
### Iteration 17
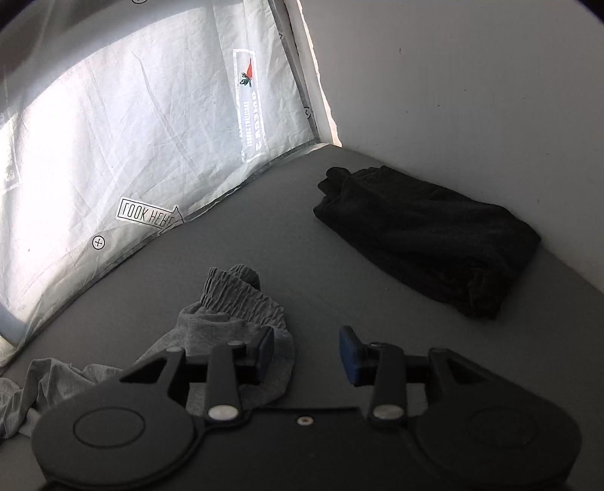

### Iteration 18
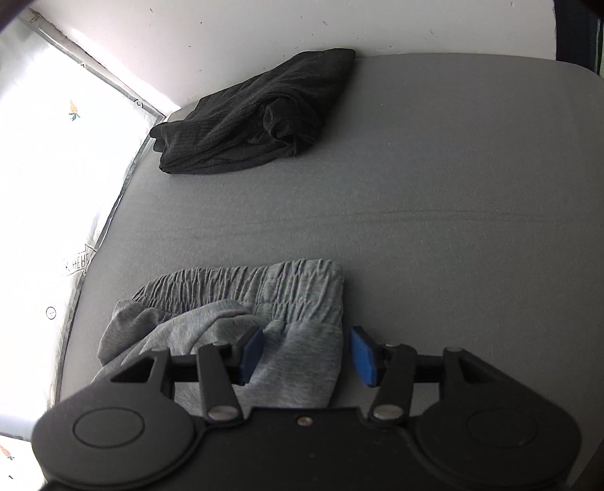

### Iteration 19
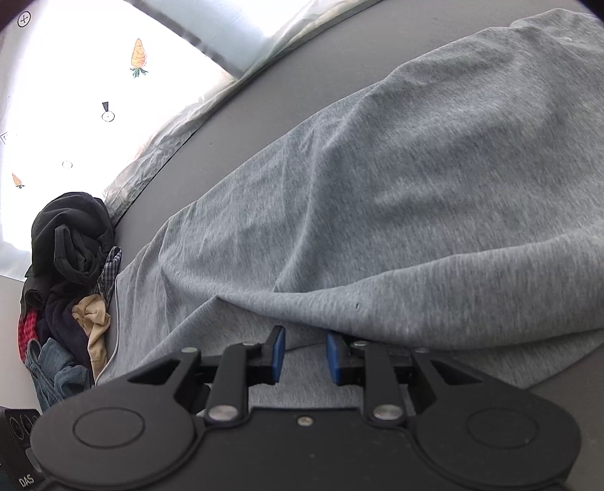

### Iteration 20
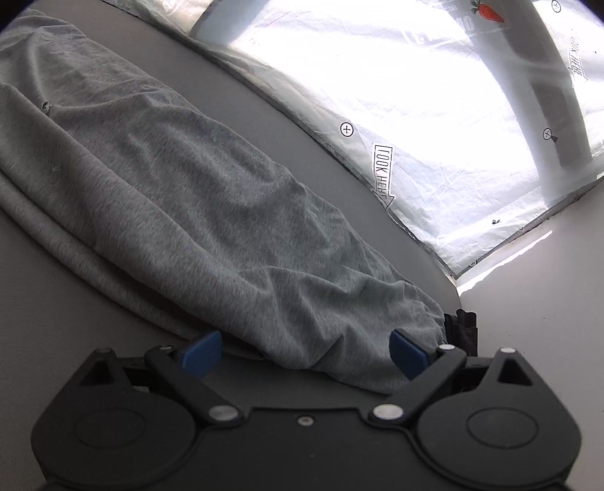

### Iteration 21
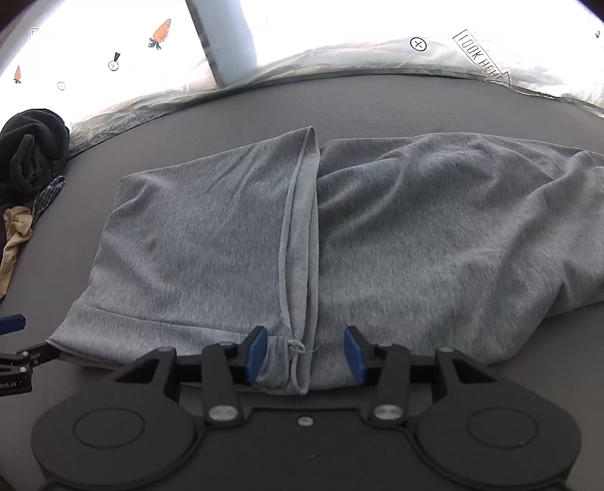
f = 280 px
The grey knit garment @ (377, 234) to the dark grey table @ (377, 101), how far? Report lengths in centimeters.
Roughly 23.8 cm
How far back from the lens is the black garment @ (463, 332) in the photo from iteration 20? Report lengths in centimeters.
Roughly 47.8 cm
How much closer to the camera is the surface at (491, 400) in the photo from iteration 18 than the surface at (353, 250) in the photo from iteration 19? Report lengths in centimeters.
12.0 cm
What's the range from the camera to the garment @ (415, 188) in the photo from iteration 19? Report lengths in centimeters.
Roughly 15.4 cm
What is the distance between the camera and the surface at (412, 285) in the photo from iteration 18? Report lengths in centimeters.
Roughly 15.6 cm
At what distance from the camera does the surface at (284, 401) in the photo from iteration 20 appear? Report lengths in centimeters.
Roughly 21.2 cm
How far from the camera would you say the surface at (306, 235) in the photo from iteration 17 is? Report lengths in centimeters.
Roughly 38.7 cm
